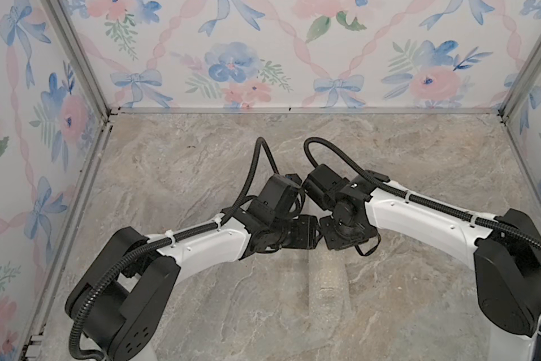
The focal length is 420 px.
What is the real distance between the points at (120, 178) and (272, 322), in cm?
53.3
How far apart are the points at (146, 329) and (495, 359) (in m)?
0.492
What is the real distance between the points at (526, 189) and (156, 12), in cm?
101.7
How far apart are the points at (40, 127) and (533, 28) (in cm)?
121.1
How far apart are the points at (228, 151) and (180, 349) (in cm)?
49.9
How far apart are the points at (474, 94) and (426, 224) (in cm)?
79.5
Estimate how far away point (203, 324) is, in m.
0.854
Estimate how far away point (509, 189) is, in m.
1.062
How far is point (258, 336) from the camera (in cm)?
83.9
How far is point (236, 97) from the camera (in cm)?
122.5
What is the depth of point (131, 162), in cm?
110.4
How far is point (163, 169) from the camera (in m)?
1.097
